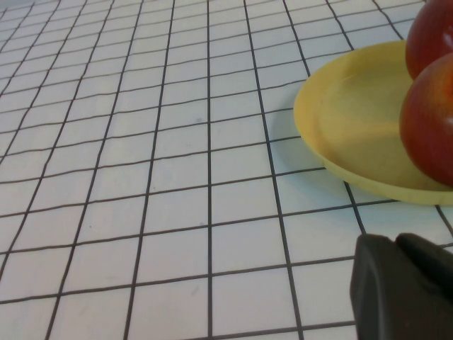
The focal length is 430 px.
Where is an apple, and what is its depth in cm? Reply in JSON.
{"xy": [427, 111], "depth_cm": 25.0}
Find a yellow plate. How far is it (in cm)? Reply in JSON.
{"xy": [348, 104], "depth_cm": 35.6}
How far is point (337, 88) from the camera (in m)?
0.373
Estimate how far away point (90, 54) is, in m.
0.545
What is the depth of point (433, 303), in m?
0.081
